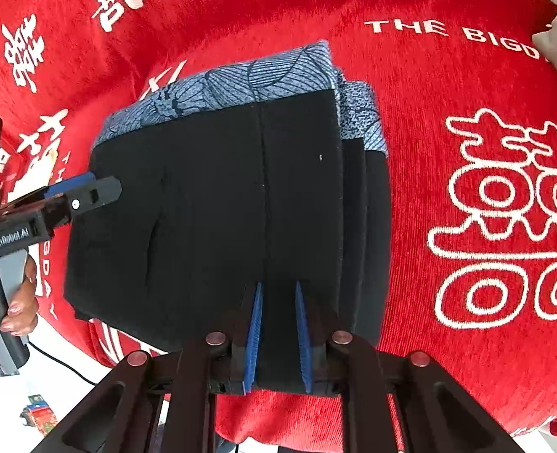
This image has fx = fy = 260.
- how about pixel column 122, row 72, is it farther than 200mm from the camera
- Yes.
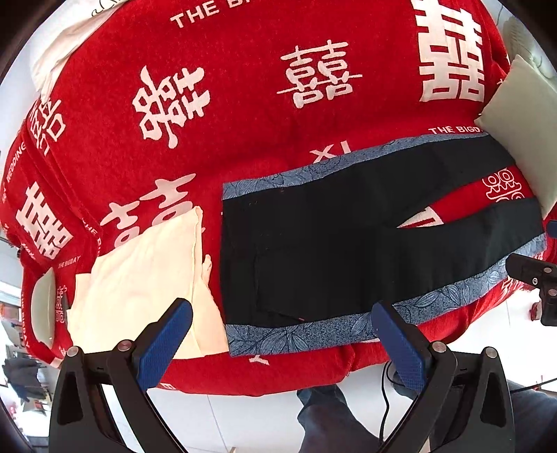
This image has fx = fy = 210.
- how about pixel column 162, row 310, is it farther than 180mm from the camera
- Yes.
